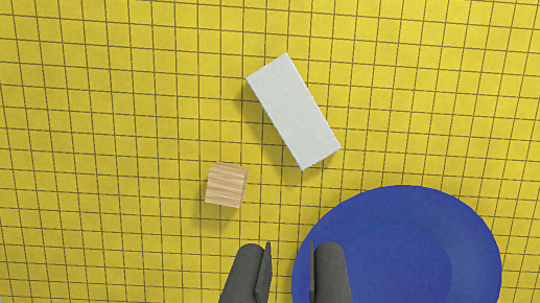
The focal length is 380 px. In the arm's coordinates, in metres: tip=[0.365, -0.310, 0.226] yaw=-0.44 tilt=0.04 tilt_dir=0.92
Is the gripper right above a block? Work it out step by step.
Block: at (294, 112)
Going straight down, the gripper lands at: (299, 160)
Offset right in the picture ≈ -0.002 m
Offset up in the picture ≈ 0.047 m
Picture right, in the arm's axes = (cos(yaw), sin(yaw)) = (cos(-0.44), sin(-0.44)) = (0.905, -0.426)
Picture up, in the arm's axes = (-sin(yaw), cos(yaw)) = (0.426, 0.905)
Move = offset right · picture right + offset up · picture up = -0.002 · (0.905, -0.426) + 0.047 · (0.426, 0.905) = (0.018, 0.043) m
Target = tip + move = (0.365, -0.310) + (0.018, 0.043) = (0.383, -0.267) m
Distance to move = √(0.018² + 0.043²) = 0.047 m
Lined up (within 0.02 m)? 0.047 ≥ 0.02, so no
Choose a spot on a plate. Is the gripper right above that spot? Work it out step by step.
Plate: at (408, 274)
Going straight down, the gripper lands at: (299, 160)
Offset right in the picture ≈ 0.109 m
Offset up in the picture ≈ -0.120 m
Picture right, in the arm's axes = (cos(yaw), sin(yaw)) = (cos(-0.44), sin(-0.44)) = (0.905, -0.426)
Picture up, in the arm's axes = (-sin(yaw), cos(yaw)) = (0.426, 0.905)
Move = offset right · picture right + offset up · picture up = 0.109 · (0.905, -0.426) + (-0.120) · (0.426, 0.905) = (0.048, -0.155) m
Target = tip + move = (0.365, -0.310) + (0.048, -0.155) = (0.413, -0.465) m
Distance to move = √(0.048² + (-0.155)²) = 0.162 m
Lined up (within 0.02 m)? 0.162 ≥ 0.02, so no
